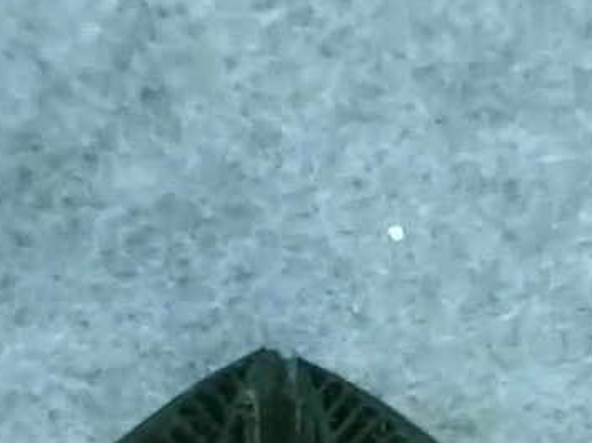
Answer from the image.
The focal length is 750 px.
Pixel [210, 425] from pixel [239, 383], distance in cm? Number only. 1.0
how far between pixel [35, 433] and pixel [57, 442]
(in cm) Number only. 0.4
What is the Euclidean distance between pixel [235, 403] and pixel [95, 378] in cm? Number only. 4.3
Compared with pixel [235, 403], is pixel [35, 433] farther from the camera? yep
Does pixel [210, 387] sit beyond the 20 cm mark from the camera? nope
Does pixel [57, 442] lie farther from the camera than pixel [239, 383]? yep
